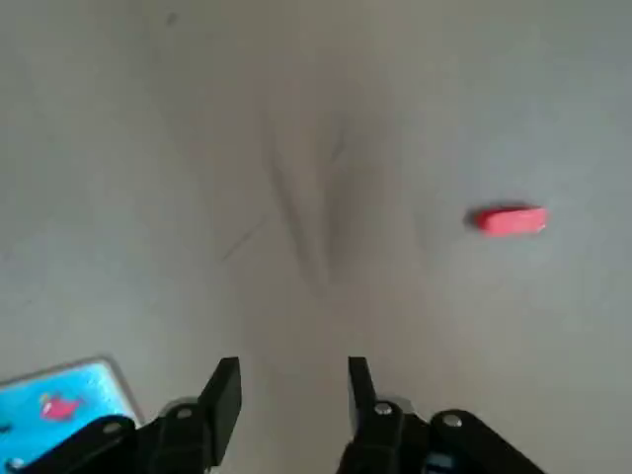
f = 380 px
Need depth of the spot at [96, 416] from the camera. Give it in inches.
About 9.3 inches.
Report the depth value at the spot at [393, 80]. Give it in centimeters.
Depth: 19.5 centimeters.
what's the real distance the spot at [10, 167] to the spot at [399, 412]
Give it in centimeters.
Just about 22.2 centimeters.
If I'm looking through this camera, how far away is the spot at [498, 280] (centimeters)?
It's roughly 22.6 centimeters from the lens.
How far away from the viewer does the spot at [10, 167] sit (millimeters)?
198 millimeters.
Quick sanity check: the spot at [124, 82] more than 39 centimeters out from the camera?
no
